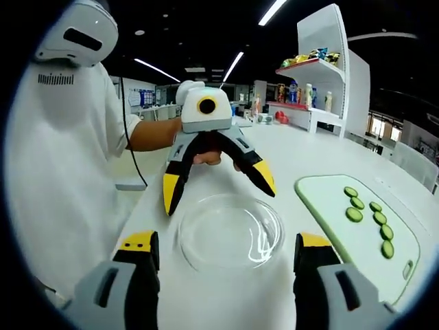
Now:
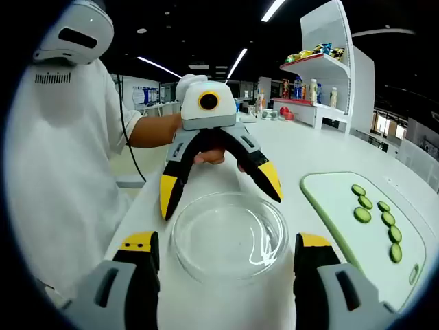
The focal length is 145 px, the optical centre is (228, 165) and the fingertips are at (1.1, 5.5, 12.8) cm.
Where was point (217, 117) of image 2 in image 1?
[214, 120]
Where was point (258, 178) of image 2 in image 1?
[253, 175]
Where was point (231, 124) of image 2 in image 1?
[227, 127]
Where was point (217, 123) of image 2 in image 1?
[214, 126]
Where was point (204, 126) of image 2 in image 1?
[202, 129]
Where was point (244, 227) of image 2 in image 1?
[242, 226]
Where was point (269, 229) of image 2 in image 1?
[266, 228]
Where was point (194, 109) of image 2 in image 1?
[193, 113]
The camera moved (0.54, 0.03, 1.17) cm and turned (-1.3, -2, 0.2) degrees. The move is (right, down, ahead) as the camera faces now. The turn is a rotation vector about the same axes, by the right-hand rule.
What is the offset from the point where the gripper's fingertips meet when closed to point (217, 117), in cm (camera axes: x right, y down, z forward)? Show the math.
Match in image 1: (214, 120)
Lens distortion: small
Corrected for the turn = (214, 120) rotated by (1.3, 2, -0.2) degrees = (219, 117)
Parallax in x = 219 - 217 = 2 px, too small to triangulate
Depth by eye ≈ 18.8 cm
Right of the camera ≈ -1.5 cm
Down from the camera ≈ -6.5 cm
From the fingertips = (right, down, depth) - fingertips = (-1.5, -6.5, 18.8) - (1.1, 5.5, 12.8) = (-2.6, -12.0, 6.0) cm
If I closed now, would that point be between the fingertips? no
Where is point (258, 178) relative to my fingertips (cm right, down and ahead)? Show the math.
Match in image 1: (253, 175)
Lens distortion: small
Corrected for the turn = (253, 175) rotated by (1.3, 2, -0.2) degrees = (258, 172)
Parallax in y = 172 - 178 = -6 px, too small to triangulate
Depth by eye ≈ 17.0 cm
Right of the camera = (x - centre x) · depth / focal length = (258 - 228) · 17.0 / 145 = 3.5 cm
Down from the camera = (y - centre y) · depth / focal length = (178 - 165) · 17.0 / 145 = 1.5 cm
From the fingertips = (right, down, depth) - fingertips = (3.5, 1.5, 17.0) - (1.1, 5.5, 12.8) = (2.4, -4.0, 4.2) cm
If I closed now, would that point be between the fingertips? no
